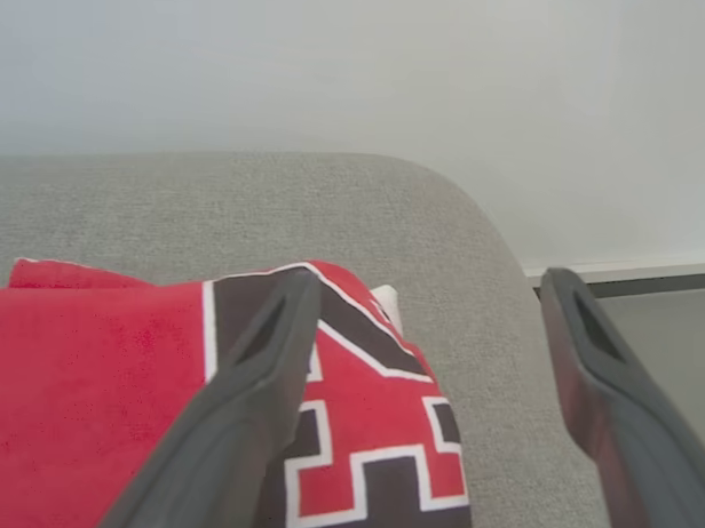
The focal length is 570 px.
| depth to the surface at 649,461 | 0.067 metres |
| the surface at 549,165 ↔ the surface at 259,13 distance | 0.281 metres |
| d_depth(the surface at 665,146, the surface at 492,473) | 0.291 metres |
| the surface at 370,245 to the surface at 649,461 straight line | 0.260 metres |
| measured depth of the surface at 549,165 | 0.511 metres |
| the surface at 541,207 depth value | 0.544 metres |
| range to the surface at 370,245 | 0.323 metres |
| the surface at 259,13 depth | 0.403 metres |
